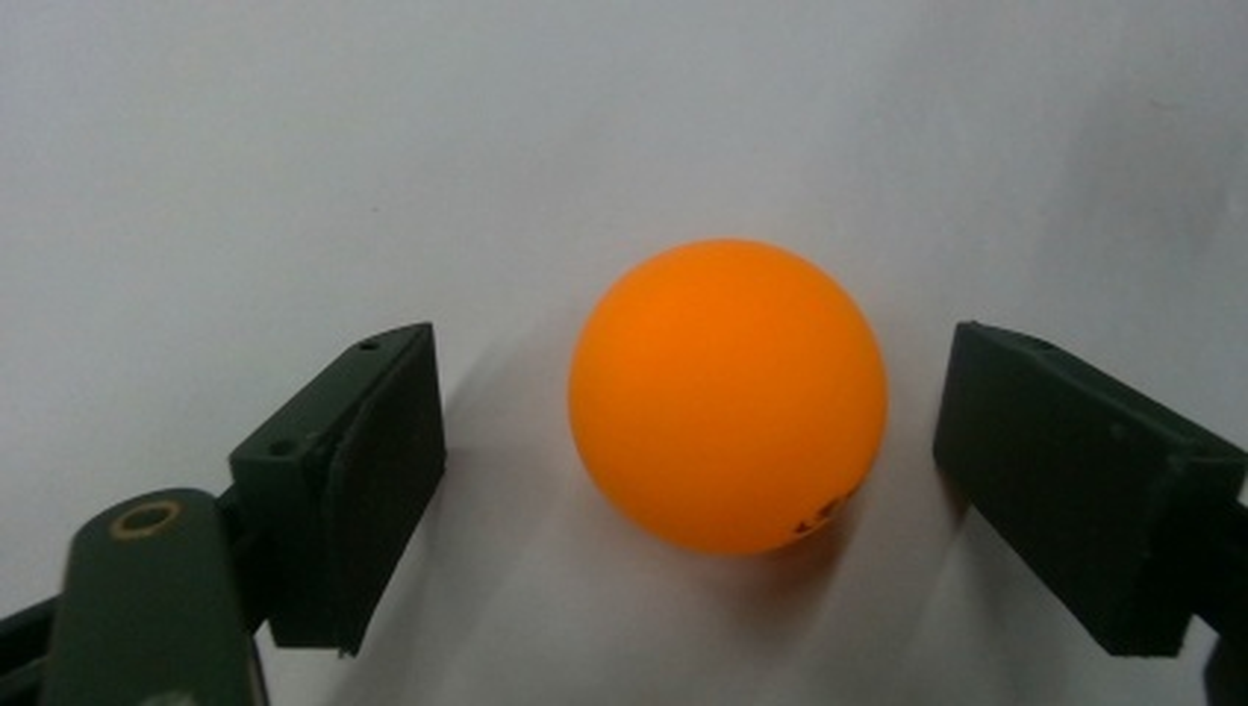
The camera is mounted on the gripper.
- What's the minimum gripper opening that fits around the orange ball seen at x=731, y=395 (centimeters)? Leave out the unit.
= 3.7
- Give the depth of the orange ball seen at x=731, y=395 relative to the camera. [centimeters] Leave out the unit.
= 6.6
